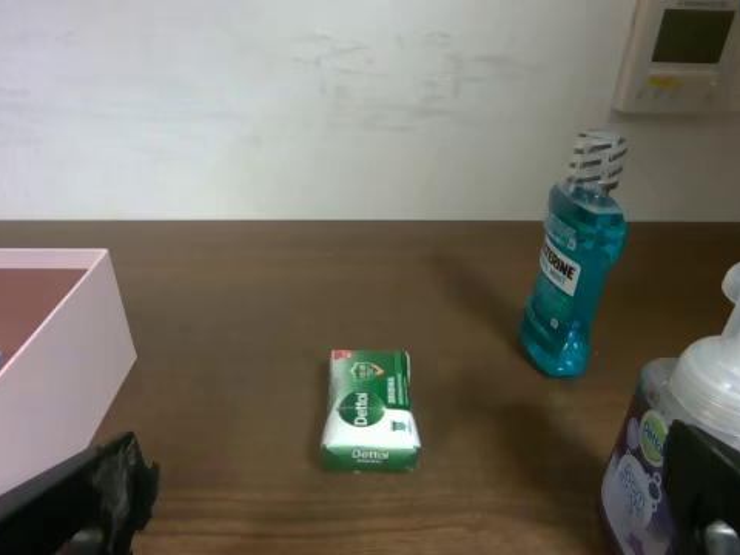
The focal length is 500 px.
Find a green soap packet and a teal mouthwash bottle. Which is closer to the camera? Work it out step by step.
Green soap packet: pixel (369, 444), depth ~ 28.4 cm
Teal mouthwash bottle: pixel (585, 221), depth ~ 32.8 cm
Compare the depths: 28.4 < 32.8
Closer: green soap packet
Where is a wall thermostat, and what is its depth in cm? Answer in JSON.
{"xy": [688, 39], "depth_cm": 55.0}
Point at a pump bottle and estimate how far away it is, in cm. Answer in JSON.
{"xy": [729, 390], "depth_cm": 19.2}
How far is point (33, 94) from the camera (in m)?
0.529
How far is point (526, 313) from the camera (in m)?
0.405
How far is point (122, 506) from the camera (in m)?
0.082
